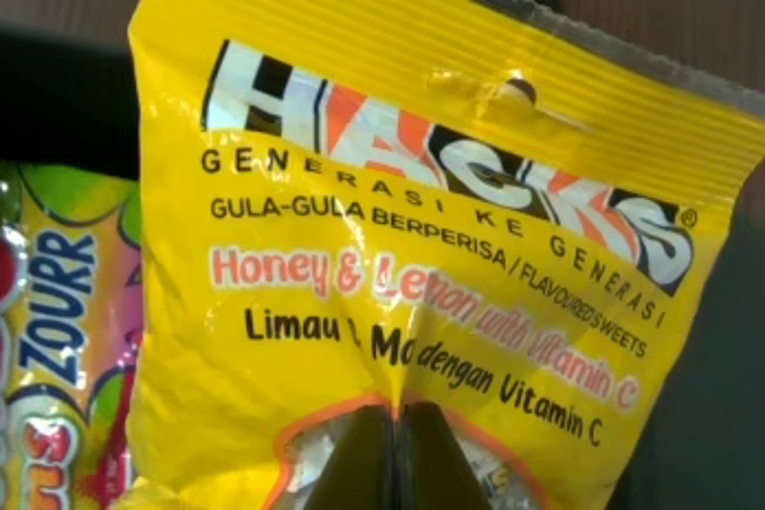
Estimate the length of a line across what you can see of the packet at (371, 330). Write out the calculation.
True size ≈ 8.3 cm
Endpoints: (148, 240), (635, 437)
Size in the image = √((635 - 148)² + (437 - 240)²) = 525 px
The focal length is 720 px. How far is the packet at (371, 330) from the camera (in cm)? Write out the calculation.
Distance = focal length × true size / size in the image = 720 × 8.3 / 525 = 11.4 cm
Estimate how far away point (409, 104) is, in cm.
11.3
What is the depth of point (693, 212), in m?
0.124
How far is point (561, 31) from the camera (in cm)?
11.2
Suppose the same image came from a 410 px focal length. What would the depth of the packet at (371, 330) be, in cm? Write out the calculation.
Distance = focal length × true size / size in the image = 410 × 8.3 / 525 = 6.5 cm
